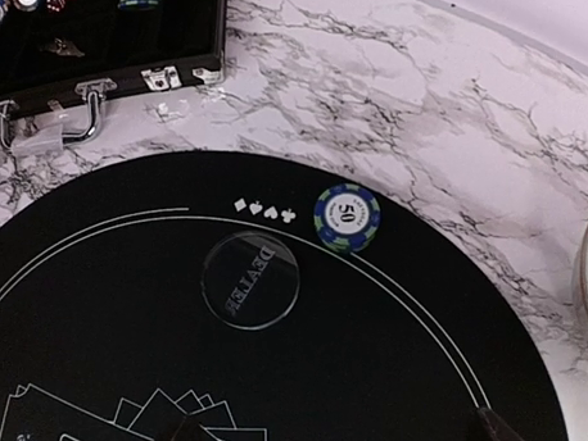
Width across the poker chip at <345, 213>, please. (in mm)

40 mm

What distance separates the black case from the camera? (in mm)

322 mm

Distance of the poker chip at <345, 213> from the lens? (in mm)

268 mm

